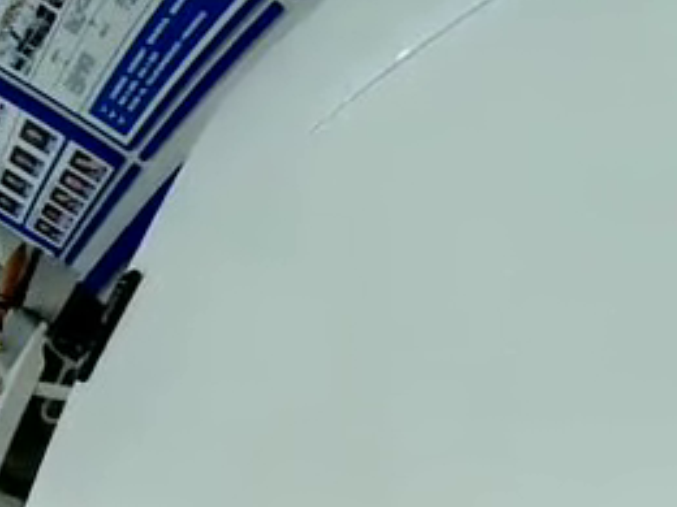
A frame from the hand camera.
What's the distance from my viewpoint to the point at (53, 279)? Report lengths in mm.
around 2230 mm
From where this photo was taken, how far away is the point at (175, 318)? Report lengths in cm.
around 42.4 cm
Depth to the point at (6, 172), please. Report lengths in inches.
around 116.7 in
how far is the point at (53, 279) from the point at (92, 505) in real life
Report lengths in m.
around 2.186 m
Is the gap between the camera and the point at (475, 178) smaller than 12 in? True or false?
true
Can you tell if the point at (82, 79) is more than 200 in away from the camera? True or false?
false
